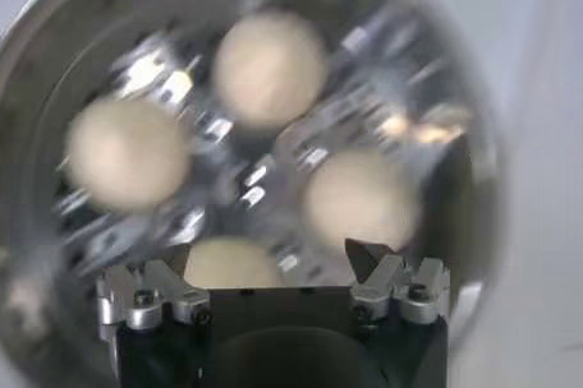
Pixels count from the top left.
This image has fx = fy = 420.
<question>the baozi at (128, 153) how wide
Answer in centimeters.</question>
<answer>7.4</answer>
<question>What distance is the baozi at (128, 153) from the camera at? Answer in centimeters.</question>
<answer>25.2</answer>
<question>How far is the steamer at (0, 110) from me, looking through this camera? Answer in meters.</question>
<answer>0.227</answer>
